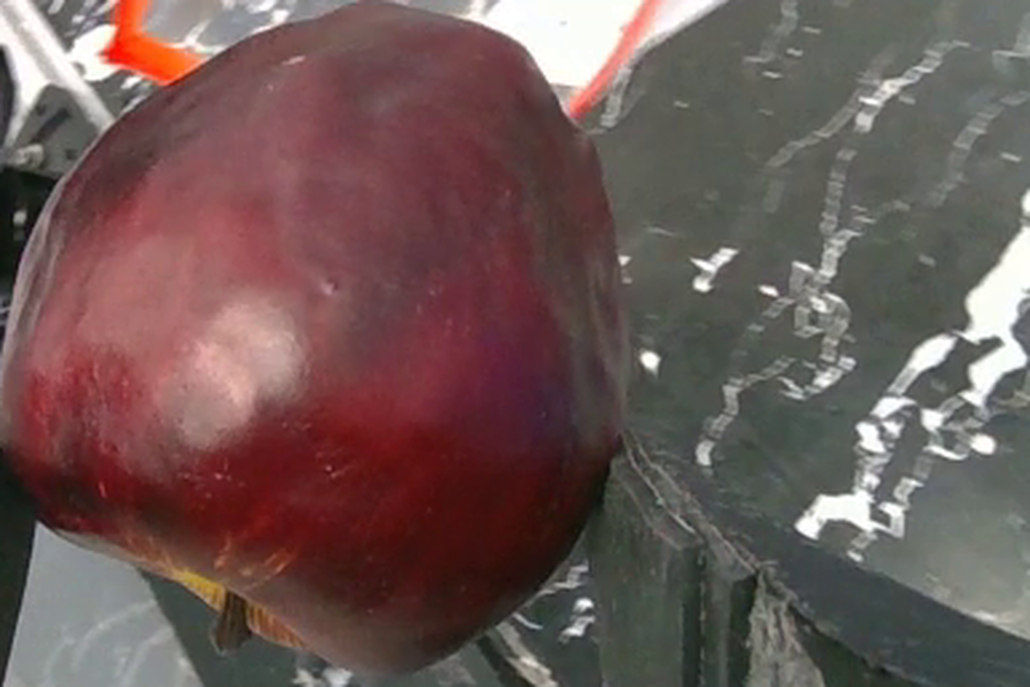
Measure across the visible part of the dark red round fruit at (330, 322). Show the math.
True size ≈ 7.0 cm
Edge pixels: (34, 241), (622, 403)
Apparent size = √((622 − 34)² + (403 − 241)²) = 610 px
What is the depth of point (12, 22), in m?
0.63
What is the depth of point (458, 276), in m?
0.12
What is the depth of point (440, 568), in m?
0.12
